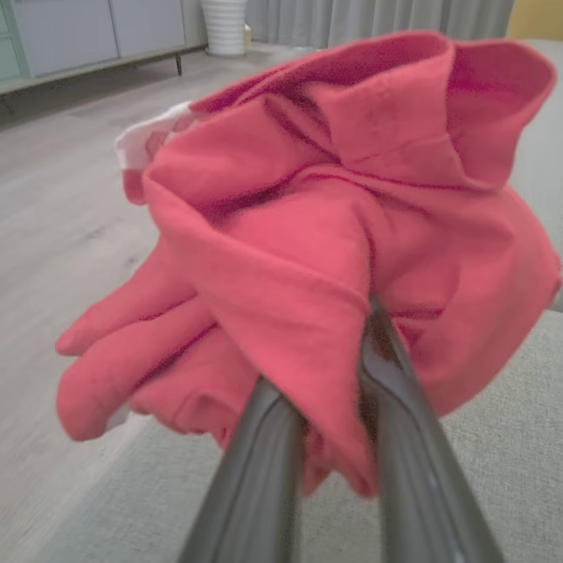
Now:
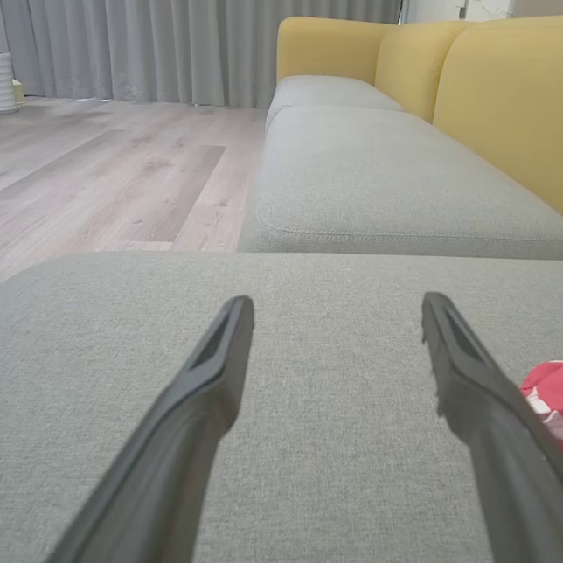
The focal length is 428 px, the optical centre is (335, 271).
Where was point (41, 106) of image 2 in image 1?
[264, 52]
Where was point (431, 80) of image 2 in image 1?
out of view
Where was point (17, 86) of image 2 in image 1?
[247, 30]
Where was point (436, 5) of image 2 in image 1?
out of view
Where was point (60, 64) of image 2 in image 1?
[286, 11]
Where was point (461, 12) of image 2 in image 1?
out of view
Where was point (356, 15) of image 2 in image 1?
out of view
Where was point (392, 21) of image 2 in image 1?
out of view
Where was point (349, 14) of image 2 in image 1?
out of view
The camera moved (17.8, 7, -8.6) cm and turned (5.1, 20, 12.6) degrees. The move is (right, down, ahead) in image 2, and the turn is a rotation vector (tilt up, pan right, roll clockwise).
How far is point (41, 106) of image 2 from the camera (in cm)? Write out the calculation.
Same point in image 1: (264, 52)
Lens distortion: too large to triangulate
Depth: about 308.7 cm
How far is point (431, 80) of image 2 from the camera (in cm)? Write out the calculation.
Same point in image 1: out of view, so can't triangulate
Depth: about 162.5 cm
